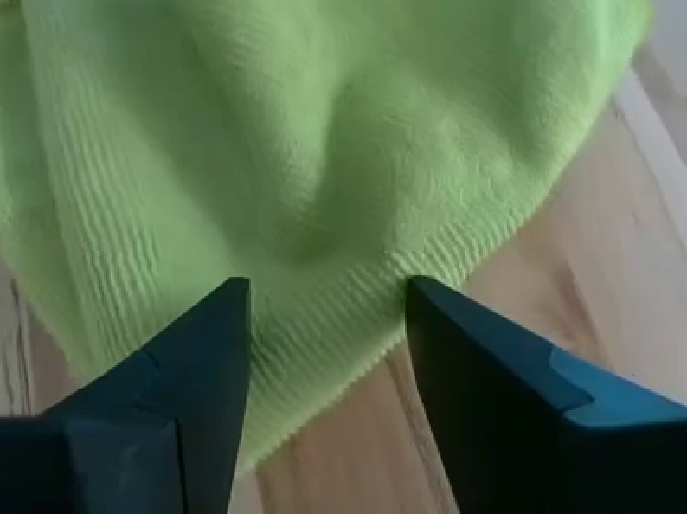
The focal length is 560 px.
the ribbed hem at <321, 334> sideways distance from gripper: Left: 0.2 cm
camera depth of the ribbed hem at <321, 334>: 11.2 cm
